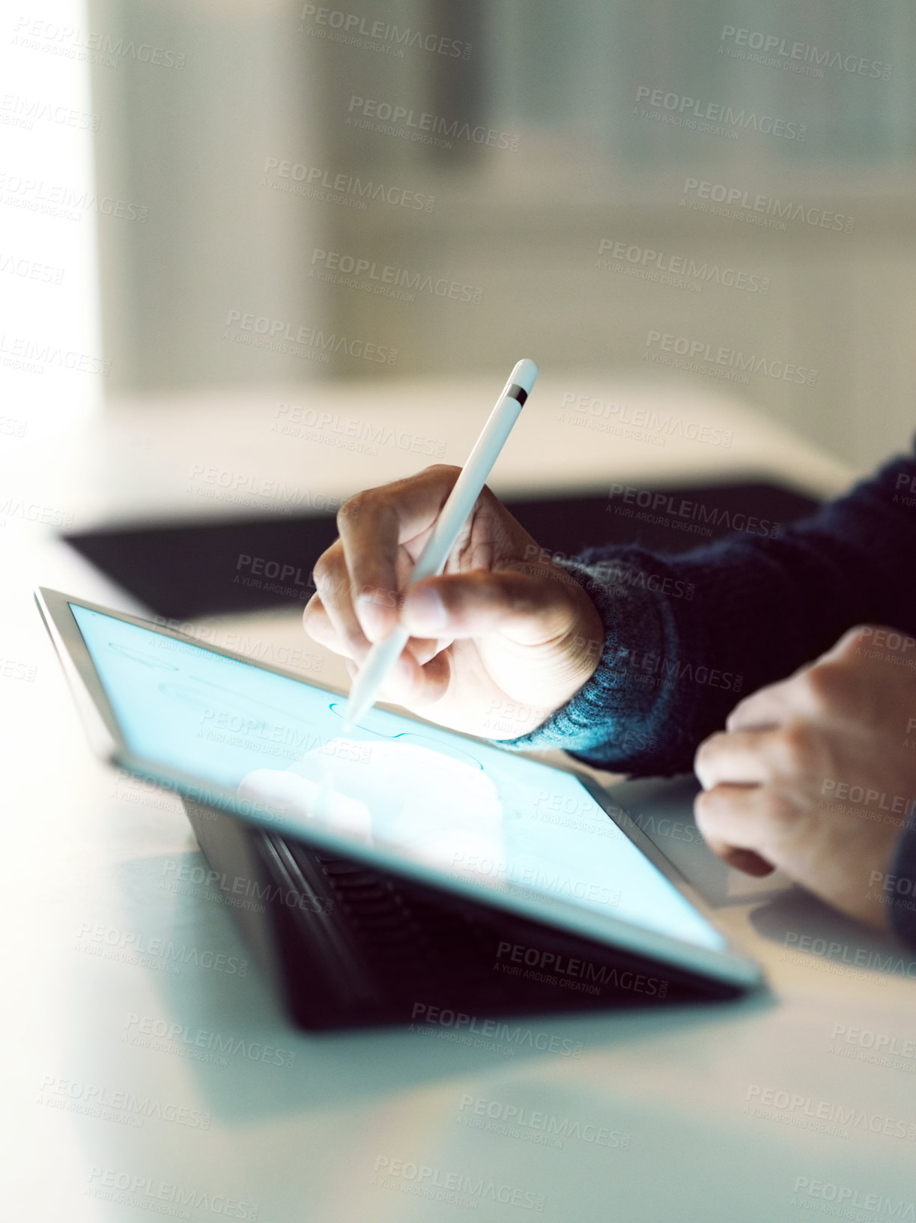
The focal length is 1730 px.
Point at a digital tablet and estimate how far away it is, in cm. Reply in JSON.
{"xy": [383, 790], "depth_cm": 60.7}
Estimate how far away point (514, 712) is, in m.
0.766
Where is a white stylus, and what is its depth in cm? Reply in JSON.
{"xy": [443, 533], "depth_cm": 67.1}
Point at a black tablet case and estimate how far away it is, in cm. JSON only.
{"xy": [410, 942], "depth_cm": 56.4}
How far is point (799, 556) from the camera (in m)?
0.885
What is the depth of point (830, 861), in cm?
63.9
